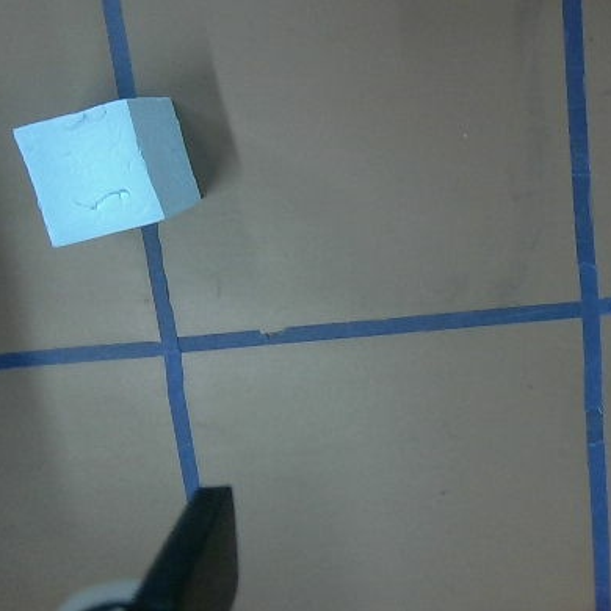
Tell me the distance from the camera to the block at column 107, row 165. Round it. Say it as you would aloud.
thirty-five centimetres
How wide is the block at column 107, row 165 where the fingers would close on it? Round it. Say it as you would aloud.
eight centimetres
